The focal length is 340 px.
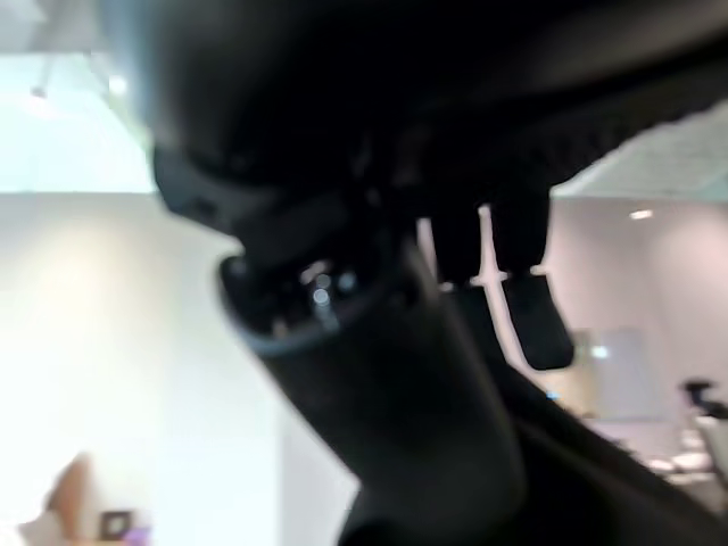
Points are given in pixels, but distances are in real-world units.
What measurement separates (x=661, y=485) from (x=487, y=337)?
0.168 ft

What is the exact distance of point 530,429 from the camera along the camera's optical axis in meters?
0.078

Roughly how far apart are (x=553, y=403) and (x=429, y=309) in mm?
48

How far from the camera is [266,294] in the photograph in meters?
0.064

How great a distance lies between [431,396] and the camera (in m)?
0.065

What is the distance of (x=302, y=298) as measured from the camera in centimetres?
6.4

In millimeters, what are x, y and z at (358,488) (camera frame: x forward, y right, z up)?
(76, -1, -45)

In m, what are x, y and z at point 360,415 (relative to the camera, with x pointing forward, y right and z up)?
(0.067, -0.001, -0.026)

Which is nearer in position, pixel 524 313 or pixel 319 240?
pixel 319 240

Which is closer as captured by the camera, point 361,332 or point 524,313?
point 361,332

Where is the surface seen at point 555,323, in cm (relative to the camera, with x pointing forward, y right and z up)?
(12.0, 6.7, -1.4)

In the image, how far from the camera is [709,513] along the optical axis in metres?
0.074

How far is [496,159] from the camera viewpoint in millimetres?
62

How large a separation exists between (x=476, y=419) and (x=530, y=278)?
0.245 feet

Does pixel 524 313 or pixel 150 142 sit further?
pixel 524 313

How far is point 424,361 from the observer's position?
0.063 meters

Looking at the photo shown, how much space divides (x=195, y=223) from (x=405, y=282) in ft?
0.137

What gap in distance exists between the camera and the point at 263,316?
0.209ft

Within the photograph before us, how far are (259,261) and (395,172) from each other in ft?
0.097

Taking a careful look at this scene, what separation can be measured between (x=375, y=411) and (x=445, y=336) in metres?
0.020

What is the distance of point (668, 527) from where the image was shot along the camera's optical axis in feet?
0.227
